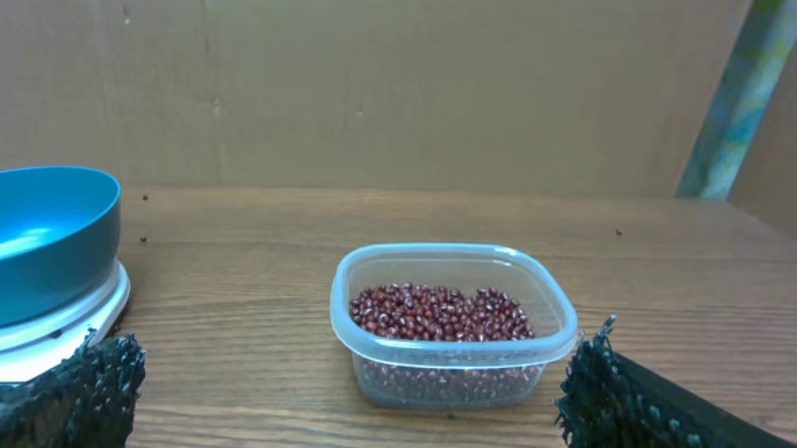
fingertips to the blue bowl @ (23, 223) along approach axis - 27.8 centimeters
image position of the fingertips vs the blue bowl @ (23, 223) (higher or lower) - lower
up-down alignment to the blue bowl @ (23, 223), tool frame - down 11.1 centimeters
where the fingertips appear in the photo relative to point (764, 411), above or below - above
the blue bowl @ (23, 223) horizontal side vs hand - left
